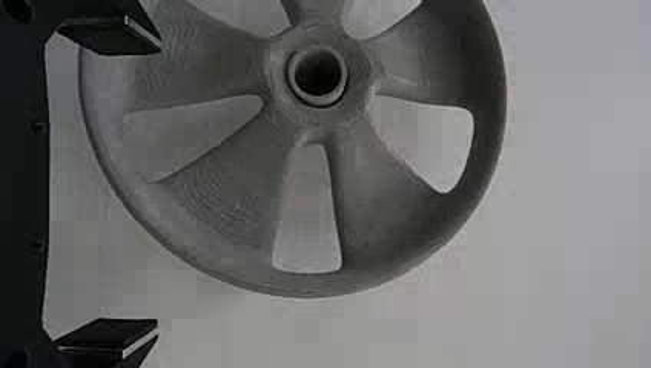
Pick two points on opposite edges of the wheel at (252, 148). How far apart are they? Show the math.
Real span ≈ 26.9 cm
Edge pixels: (94, 148), (499, 148)
Apparent span = 499 - 94 = 405 px
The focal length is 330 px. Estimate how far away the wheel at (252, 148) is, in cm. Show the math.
Depth = focal length * real span / apparent span = 330 * 26.9 / 405 = 21.9 cm
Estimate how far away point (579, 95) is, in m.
0.350
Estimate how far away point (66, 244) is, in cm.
30.7
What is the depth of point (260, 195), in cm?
22.6
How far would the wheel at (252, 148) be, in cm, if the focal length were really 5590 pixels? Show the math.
Depth = focal length * real span / apparent span = 5590 * 26.9 / 405 = 371.3 cm
